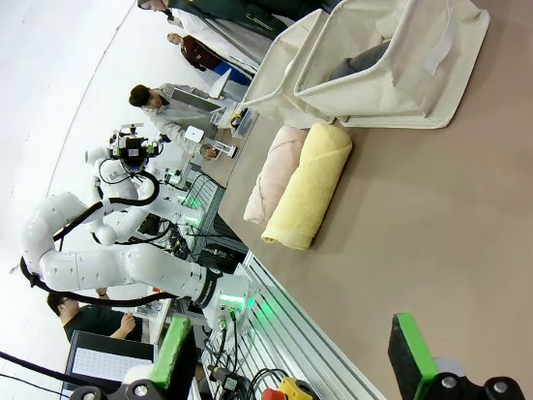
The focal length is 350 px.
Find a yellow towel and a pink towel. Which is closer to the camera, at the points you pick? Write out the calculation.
Yellow towel: pixel (294, 222), depth: about 55.9 cm
Pink towel: pixel (283, 154), depth: about 69.6 cm
Compare the depths: 55.9 < 69.6
Closer: yellow towel
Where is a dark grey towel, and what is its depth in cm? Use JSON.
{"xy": [361, 60], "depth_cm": 51.2}
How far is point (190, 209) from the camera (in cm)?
211.5
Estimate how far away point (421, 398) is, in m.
0.096
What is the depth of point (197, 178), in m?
2.769
